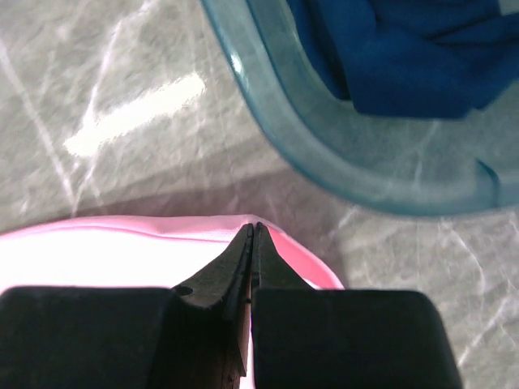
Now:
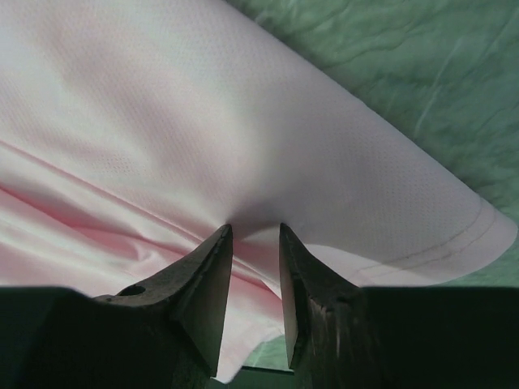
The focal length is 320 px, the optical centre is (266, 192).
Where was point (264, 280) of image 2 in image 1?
out of view
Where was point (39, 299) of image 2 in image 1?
on the gripper
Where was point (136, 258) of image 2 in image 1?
out of view
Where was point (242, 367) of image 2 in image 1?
out of view
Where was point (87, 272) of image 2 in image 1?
out of view
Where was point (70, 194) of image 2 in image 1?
out of view
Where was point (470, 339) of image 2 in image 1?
on the gripper
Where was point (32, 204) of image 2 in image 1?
out of view
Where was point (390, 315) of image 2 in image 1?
on the gripper
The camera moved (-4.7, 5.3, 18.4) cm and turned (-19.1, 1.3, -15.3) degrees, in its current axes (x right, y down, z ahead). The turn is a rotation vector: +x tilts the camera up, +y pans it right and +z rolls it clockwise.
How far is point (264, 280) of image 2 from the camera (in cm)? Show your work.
In image 1: out of view, so can't triangulate
Depth ≈ 18.0 cm
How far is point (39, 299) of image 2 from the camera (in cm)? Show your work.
In image 1: it moves with the camera, so can't triangulate
Depth ≈ 3.3 cm
